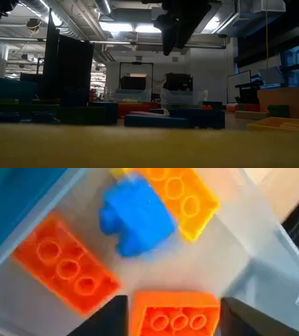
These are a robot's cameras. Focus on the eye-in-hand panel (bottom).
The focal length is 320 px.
Query: Point (x=36, y=322) or point (x=47, y=194), farther from camera? Answer in JSON.
Result: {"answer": "point (x=36, y=322)"}
Query: Please report the distance between the lens and point (x=64, y=185). Answer in centimetres. A rough figure will do. Answer in JSON.
Result: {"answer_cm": 12}
Query: what is distance of point (x=117, y=293) to the camera
Answer in centimetres. A rough figure will do. Answer in JSON.
Result: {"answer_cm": 23}
Query: Estimate depth: point (x=125, y=273). Answer in centimetres. A rough figure will do. Answer in JSON.
Result: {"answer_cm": 23}
Query: How far would I have to move to get from point (x=125, y=273) to point (x=64, y=185) in a straight line (centimetres)? A rough figure will do. Answer in JSON.
Result: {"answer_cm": 11}
